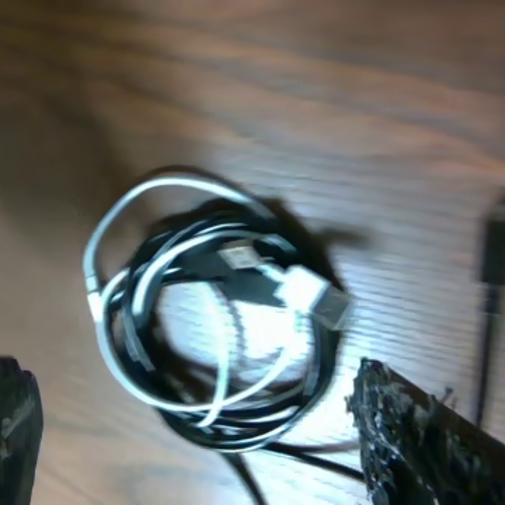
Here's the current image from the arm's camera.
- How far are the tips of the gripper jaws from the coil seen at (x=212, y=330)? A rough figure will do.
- Approx. 5 inches.
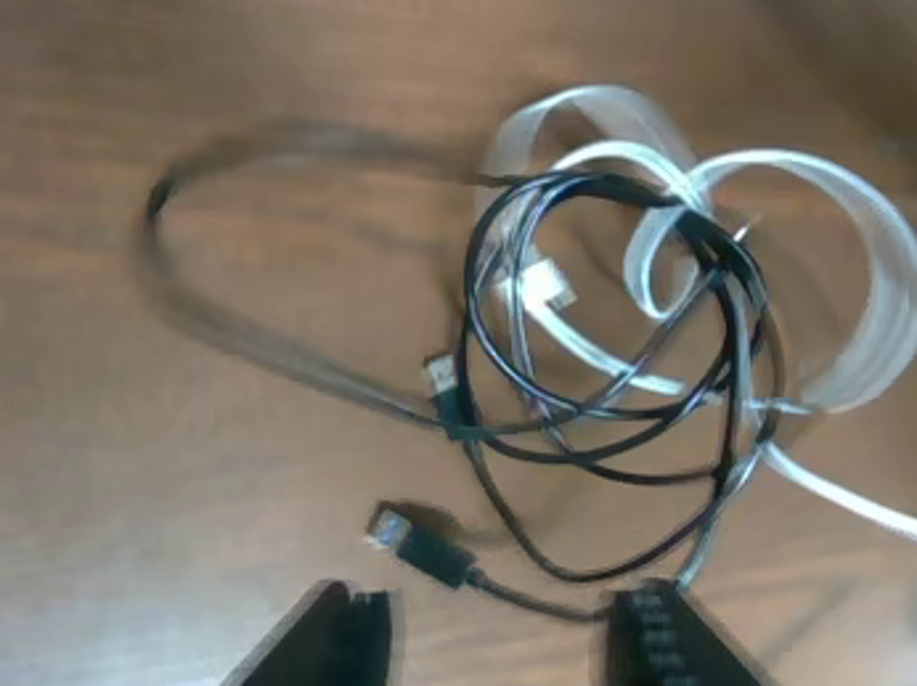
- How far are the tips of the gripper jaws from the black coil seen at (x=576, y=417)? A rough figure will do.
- Approx. 11 inches.
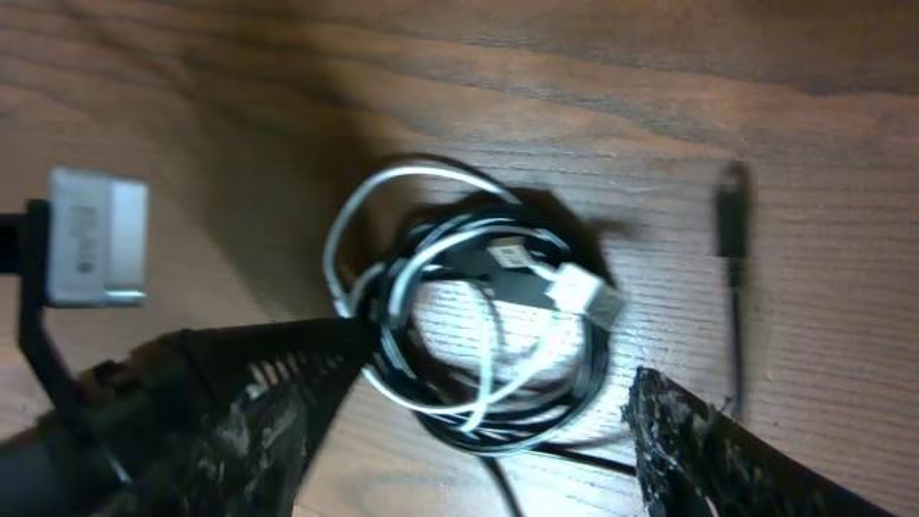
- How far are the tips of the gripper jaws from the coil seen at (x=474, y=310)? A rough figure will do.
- Approx. 4 inches.
